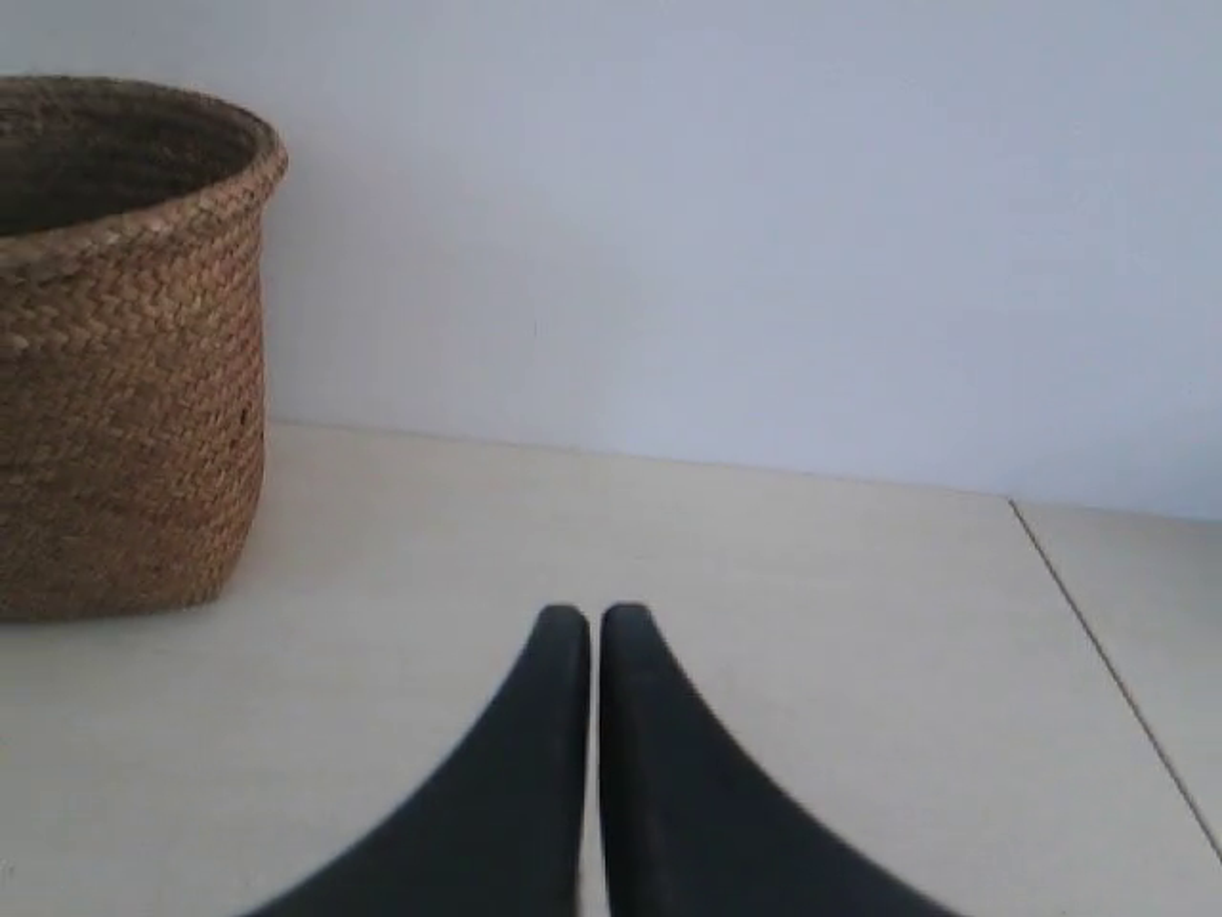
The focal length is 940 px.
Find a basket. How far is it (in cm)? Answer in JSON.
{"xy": [115, 383], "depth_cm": 43.2}
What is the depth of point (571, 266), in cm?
62.1
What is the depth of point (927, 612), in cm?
60.0
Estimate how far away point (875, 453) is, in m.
0.702
